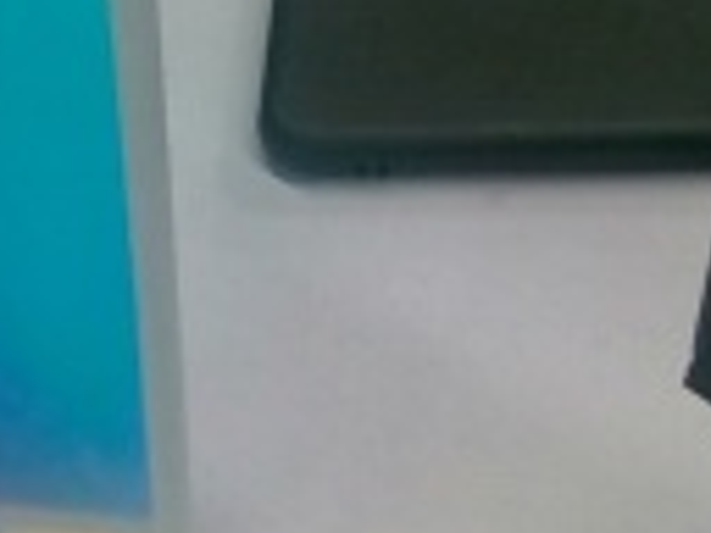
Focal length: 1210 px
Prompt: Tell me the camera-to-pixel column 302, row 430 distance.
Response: roughly 21.2 centimetres

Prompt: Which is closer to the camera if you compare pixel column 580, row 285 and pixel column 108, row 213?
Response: pixel column 108, row 213

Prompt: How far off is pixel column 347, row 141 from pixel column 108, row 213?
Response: roughly 9.0 centimetres

